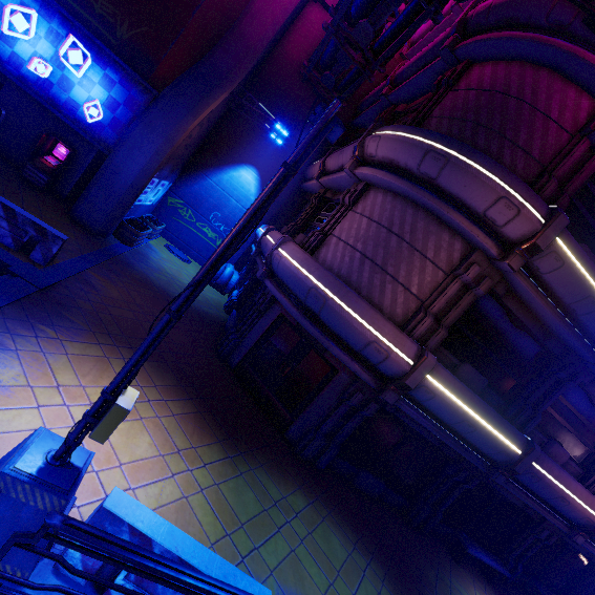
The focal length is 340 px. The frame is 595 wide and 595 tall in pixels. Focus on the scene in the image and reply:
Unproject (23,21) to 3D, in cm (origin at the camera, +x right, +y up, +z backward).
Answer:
(-940, 946, -1140)

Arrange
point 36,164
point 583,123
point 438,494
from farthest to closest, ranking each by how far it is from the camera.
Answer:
1. point 36,164
2. point 438,494
3. point 583,123

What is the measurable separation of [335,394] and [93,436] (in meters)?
7.35

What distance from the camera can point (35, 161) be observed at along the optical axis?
41.2 ft

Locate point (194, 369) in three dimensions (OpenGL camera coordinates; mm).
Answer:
(-2999, -2115, -9704)

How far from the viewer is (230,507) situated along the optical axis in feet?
20.8

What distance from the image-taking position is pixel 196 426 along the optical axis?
7.62 meters

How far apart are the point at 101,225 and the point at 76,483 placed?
11698mm

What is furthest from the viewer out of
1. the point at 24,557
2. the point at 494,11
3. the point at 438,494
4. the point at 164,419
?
the point at 438,494

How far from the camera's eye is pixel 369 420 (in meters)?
10.6

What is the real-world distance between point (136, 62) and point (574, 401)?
2035 cm

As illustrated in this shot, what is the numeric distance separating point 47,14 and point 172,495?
51.9 feet

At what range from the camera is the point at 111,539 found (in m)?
2.80

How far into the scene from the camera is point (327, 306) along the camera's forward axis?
8.99 metres

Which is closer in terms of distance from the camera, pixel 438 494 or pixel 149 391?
pixel 149 391

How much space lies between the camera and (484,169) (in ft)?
27.3

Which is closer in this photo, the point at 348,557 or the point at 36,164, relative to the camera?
the point at 348,557

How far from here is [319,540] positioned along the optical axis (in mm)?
7345

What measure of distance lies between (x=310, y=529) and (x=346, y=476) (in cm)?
359

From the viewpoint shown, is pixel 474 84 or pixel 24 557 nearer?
pixel 24 557

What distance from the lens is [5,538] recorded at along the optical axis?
10.8 ft

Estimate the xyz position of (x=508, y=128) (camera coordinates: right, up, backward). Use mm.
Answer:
(5638, 4513, -9142)

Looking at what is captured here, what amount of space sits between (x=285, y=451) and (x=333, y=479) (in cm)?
190
